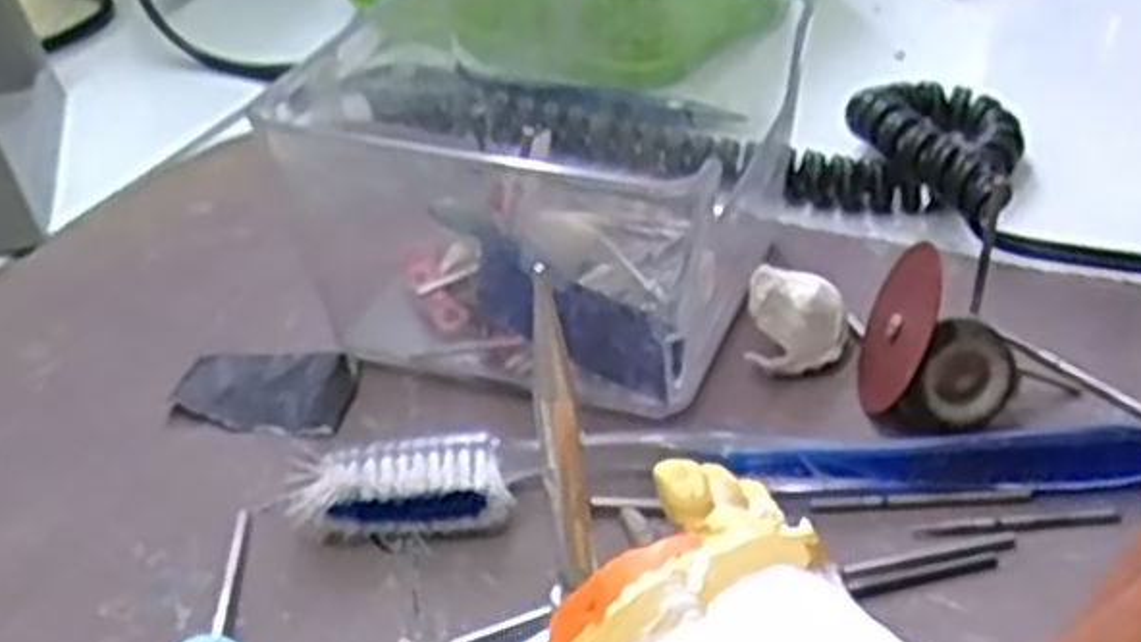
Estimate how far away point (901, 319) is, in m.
0.279
